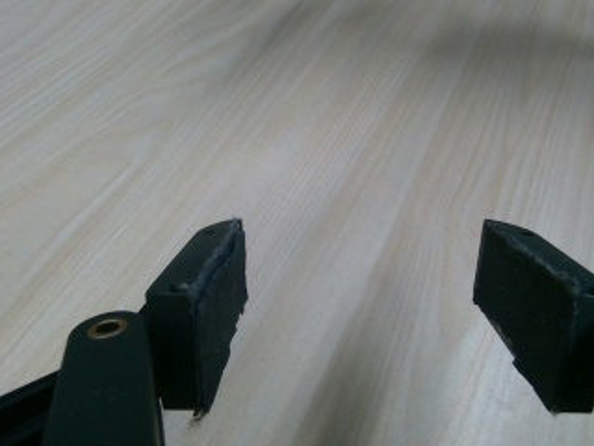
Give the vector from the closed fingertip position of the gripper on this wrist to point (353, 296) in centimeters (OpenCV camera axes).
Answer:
(0.4, 2.1, 4.4)

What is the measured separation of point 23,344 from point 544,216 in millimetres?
216

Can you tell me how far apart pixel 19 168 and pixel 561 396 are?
22.3 cm

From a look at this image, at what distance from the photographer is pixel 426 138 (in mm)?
202

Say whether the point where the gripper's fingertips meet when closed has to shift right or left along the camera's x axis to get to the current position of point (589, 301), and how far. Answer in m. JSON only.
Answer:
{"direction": "right", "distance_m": 0.031}

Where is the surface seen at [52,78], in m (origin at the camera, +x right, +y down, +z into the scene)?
(-0.133, -0.079, 0.230)

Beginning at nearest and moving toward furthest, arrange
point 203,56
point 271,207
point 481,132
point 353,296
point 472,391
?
point 472,391 < point 353,296 < point 271,207 < point 481,132 < point 203,56

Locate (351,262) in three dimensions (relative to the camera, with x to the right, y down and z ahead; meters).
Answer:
(0.023, 0.016, 0.164)

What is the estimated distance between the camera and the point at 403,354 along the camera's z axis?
14.4cm

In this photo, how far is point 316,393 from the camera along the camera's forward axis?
0.137m

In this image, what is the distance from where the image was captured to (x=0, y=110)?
216 mm

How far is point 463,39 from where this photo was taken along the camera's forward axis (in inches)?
9.80

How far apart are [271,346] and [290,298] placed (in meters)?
0.020

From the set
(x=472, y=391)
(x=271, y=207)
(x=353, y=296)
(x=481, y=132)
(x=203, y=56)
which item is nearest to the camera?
(x=472, y=391)

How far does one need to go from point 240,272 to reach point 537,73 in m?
0.230

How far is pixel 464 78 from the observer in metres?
0.228

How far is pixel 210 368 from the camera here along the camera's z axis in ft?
0.250

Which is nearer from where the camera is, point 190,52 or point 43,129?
point 43,129

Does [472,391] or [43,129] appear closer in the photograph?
[472,391]

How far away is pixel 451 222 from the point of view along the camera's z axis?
0.174m

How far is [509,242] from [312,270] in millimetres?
89

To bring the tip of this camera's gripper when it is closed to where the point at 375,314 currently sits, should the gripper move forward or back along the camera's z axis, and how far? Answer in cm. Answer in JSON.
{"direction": "forward", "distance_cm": 4.0}

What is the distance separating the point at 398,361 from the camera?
14.2 centimetres

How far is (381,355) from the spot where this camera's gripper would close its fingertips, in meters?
0.053

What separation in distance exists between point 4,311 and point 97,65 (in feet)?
0.476

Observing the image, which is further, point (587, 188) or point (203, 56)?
point (203, 56)

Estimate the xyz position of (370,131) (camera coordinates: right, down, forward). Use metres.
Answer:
(0.038, -0.047, 0.205)
